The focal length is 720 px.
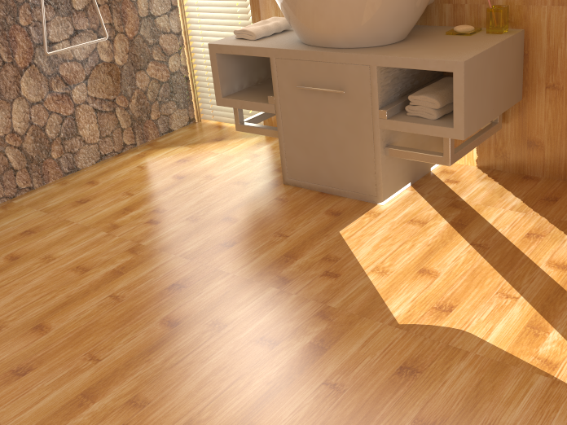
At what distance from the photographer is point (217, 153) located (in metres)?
3.42

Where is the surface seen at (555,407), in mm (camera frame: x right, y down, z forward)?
(613, 440, 1640)

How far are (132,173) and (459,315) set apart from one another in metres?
1.80

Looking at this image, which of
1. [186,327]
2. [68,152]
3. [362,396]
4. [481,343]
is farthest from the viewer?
[68,152]

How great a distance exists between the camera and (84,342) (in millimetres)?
2072

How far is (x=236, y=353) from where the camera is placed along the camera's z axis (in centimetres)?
195

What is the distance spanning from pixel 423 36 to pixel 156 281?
132 centimetres

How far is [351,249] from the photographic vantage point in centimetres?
242

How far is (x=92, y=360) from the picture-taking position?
1.99 m

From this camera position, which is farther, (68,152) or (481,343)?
(68,152)

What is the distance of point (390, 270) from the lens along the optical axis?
2.27 m

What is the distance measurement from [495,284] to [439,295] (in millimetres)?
174

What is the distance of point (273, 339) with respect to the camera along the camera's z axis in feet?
6.53

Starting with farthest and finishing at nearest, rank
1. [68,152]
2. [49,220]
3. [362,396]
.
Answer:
[68,152] > [49,220] > [362,396]

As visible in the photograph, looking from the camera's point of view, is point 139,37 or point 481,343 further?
point 139,37

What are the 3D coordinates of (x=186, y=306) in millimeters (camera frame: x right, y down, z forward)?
(-294, 284, 2192)

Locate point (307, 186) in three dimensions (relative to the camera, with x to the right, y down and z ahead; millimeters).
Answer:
(97, -104, 2917)

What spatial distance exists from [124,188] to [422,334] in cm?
165

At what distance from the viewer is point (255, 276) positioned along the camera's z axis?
232 centimetres

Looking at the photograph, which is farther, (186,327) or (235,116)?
(235,116)

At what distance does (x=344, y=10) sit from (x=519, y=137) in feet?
2.86

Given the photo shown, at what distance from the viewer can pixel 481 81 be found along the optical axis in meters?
2.41

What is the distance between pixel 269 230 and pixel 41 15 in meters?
1.31
